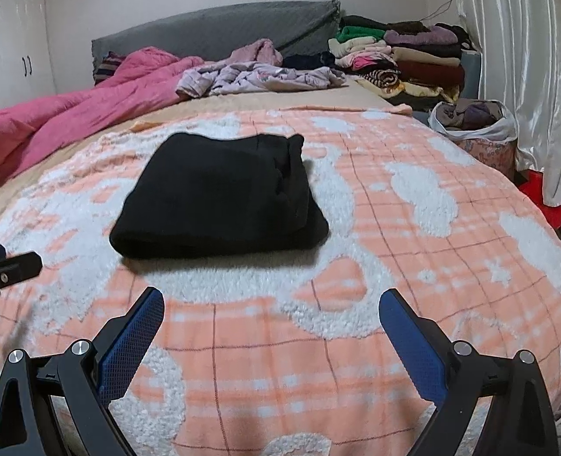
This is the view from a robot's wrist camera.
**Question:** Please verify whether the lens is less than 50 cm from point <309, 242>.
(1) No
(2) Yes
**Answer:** (2) Yes

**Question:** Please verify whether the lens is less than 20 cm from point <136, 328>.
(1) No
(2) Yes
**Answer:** (2) Yes

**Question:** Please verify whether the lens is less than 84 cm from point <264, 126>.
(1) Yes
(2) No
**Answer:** (1) Yes

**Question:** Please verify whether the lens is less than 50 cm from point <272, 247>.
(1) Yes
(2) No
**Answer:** (1) Yes

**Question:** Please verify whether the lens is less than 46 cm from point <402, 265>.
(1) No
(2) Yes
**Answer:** (2) Yes

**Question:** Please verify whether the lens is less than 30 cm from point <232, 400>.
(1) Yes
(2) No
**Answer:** (1) Yes

